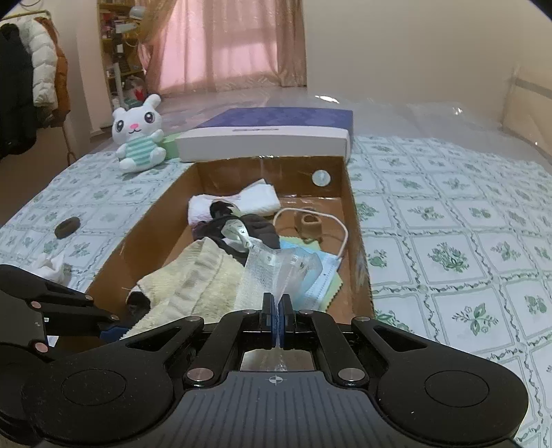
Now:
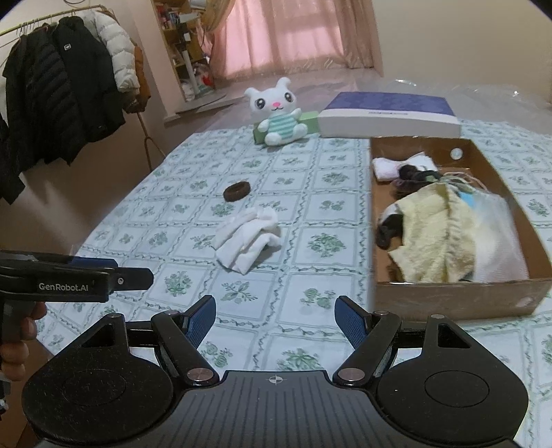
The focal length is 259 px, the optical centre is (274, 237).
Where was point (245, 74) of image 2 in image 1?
[178, 89]
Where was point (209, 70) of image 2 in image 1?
[144, 84]
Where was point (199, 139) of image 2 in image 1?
[86, 161]
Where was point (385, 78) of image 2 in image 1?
[308, 95]
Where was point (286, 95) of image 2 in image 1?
[147, 115]
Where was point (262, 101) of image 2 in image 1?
[121, 123]
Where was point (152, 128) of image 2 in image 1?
[76, 143]
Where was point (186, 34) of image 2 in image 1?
[120, 46]
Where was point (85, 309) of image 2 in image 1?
out of view
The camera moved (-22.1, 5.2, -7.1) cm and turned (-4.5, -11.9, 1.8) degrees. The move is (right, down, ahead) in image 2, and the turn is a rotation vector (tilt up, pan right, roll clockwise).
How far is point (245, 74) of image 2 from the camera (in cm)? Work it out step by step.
In image 1: (178, 89)
Lens distortion: too large to triangulate
Depth by eye ≈ 193.7 cm
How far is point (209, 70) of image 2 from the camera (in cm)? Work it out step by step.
In image 1: (144, 84)
Lens distortion: too large to triangulate
Depth by eye ≈ 191.9 cm
